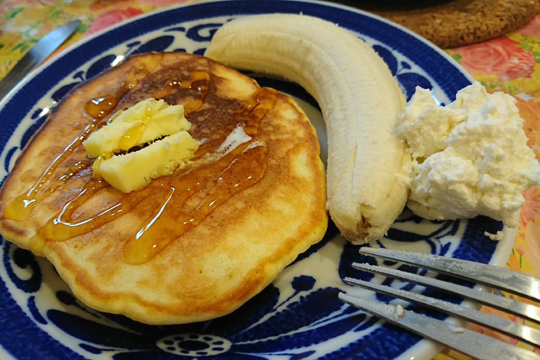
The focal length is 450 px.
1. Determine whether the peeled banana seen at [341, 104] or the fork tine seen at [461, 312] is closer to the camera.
Should be the fork tine.
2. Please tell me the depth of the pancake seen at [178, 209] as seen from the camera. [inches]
The depth is 6.3 inches.
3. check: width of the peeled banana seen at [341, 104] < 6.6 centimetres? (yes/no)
Yes.
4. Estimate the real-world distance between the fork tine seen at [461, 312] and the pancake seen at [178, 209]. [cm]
Around 9.6 centimetres, point to point.
